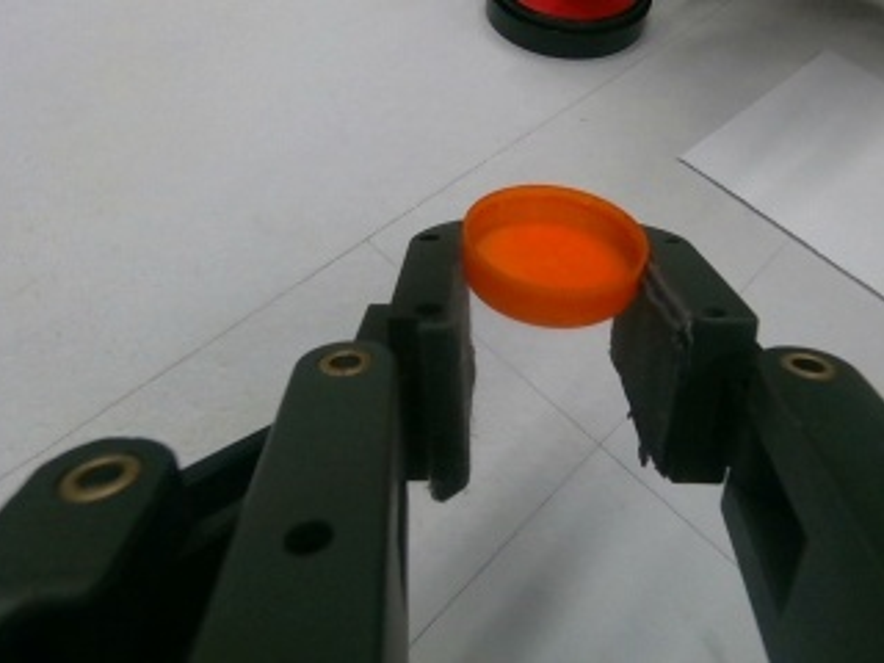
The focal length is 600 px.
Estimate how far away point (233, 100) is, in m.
0.21
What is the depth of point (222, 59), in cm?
22.2
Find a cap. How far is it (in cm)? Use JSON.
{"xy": [553, 255], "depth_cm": 10.8}
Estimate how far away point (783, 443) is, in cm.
7.0
